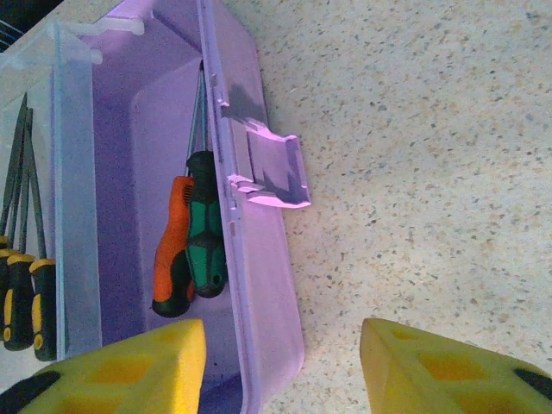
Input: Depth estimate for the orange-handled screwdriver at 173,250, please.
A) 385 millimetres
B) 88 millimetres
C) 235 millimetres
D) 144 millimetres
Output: C)
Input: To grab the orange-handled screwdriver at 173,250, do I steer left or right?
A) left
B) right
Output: A)
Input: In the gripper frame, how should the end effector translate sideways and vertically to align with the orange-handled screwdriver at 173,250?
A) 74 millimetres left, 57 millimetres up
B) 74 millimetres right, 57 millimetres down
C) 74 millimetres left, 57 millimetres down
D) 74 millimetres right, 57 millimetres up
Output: C)
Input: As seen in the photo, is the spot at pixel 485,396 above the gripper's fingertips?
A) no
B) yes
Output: A)
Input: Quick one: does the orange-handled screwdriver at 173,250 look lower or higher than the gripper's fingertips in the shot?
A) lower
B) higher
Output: B)
